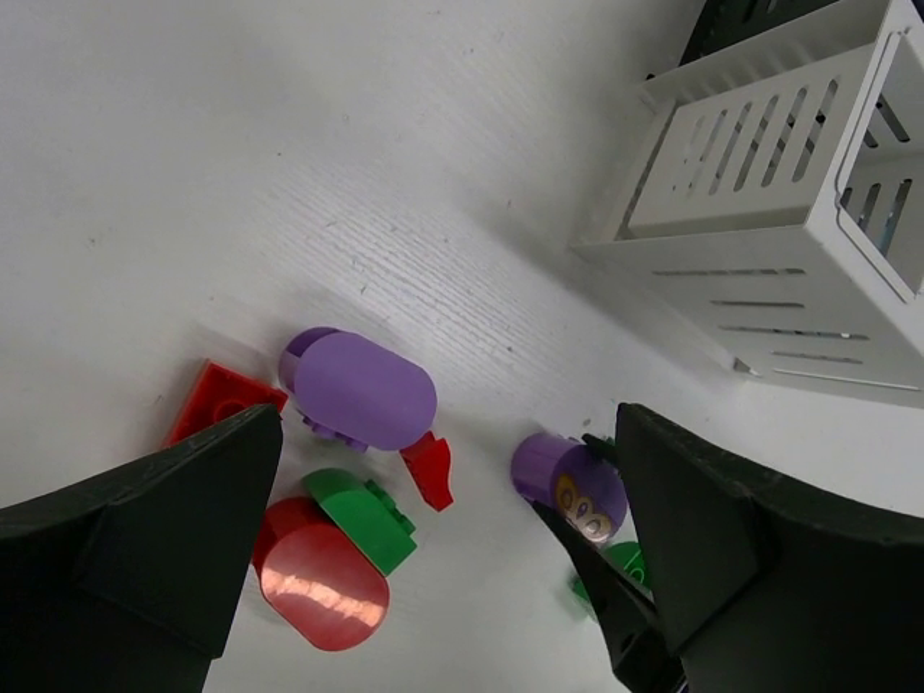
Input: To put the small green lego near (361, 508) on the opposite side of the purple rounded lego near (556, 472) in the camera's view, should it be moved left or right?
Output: Right.
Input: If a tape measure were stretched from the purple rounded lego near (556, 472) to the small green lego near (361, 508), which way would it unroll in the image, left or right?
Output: Left.
